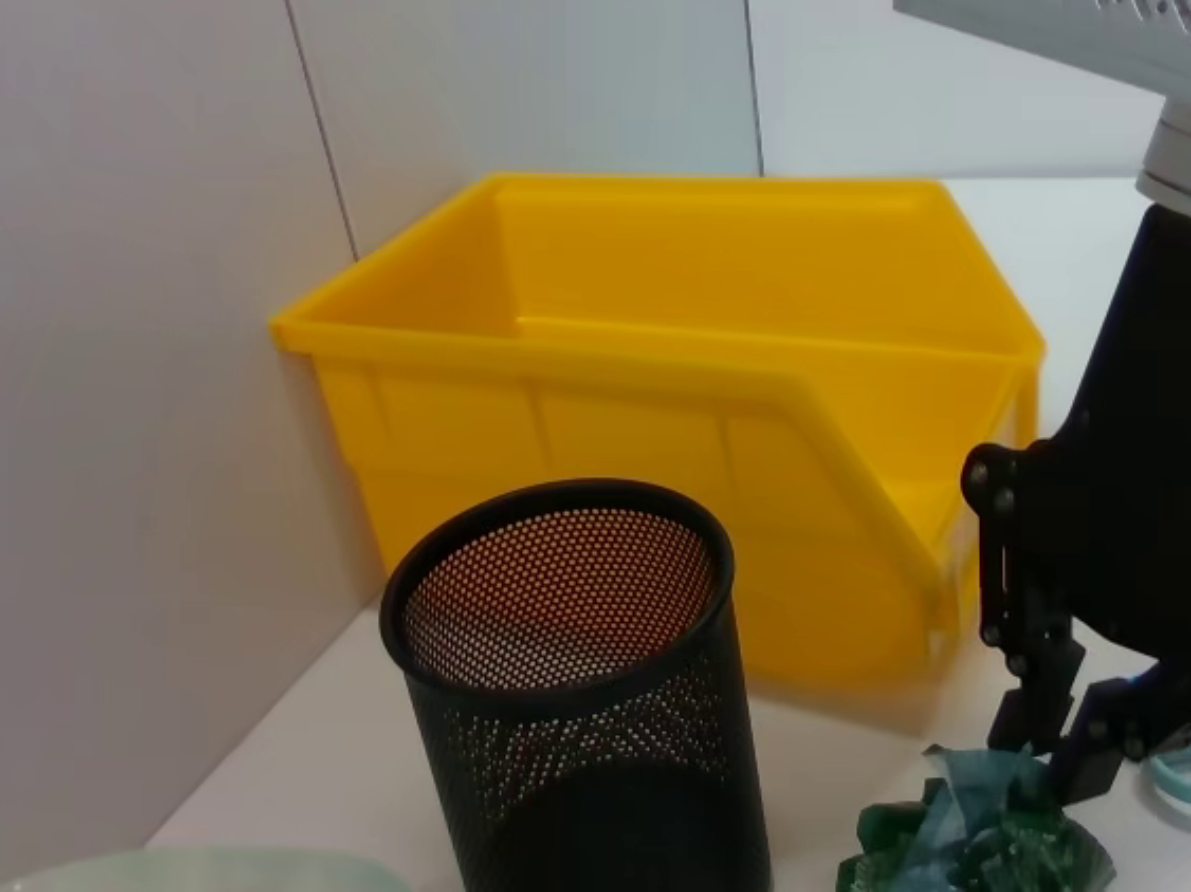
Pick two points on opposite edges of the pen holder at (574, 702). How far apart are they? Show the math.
Physical size: about 7.4 cm
Edge pixels: (416, 716), (743, 676)
Apparent size = sqrt((743 - 416)^2 + (716 - 676)^2) = 329 px
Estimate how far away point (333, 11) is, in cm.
43.0
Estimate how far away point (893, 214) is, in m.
0.440
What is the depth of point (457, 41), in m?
0.499
